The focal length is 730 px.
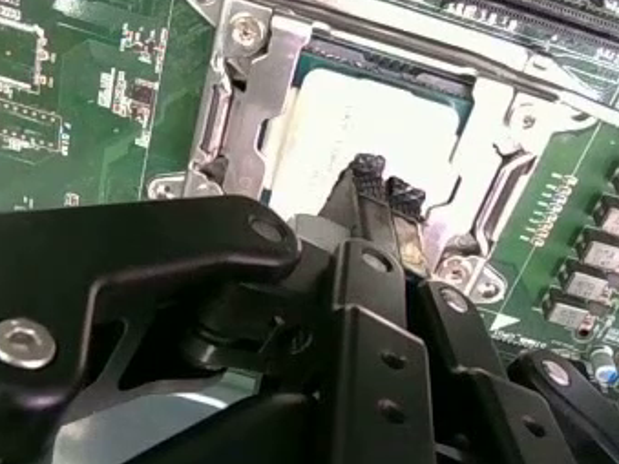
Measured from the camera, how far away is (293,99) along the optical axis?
175mm

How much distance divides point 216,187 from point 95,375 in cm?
10.2

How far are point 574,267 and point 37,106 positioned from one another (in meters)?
0.148

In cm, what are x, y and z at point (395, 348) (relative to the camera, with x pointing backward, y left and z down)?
(-9.5, -1.1, 1.5)

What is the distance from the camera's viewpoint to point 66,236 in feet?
0.292

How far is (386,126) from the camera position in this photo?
6.87 inches

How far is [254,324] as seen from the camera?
0.108 m

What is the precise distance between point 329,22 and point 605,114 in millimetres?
70

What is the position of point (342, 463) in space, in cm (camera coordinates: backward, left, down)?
(-7.0, -0.3, 2.3)

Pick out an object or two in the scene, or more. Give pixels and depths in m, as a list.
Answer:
- cpu [346, 128]: 0.176 m

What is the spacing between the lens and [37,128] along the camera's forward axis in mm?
194

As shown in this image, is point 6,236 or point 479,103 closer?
point 6,236

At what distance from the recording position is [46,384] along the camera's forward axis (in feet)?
0.225

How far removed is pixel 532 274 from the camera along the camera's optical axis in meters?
0.200

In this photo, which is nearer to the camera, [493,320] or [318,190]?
[318,190]

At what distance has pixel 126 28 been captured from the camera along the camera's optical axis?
0.178 metres

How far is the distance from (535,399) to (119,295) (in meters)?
0.058

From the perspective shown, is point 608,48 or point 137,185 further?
point 137,185
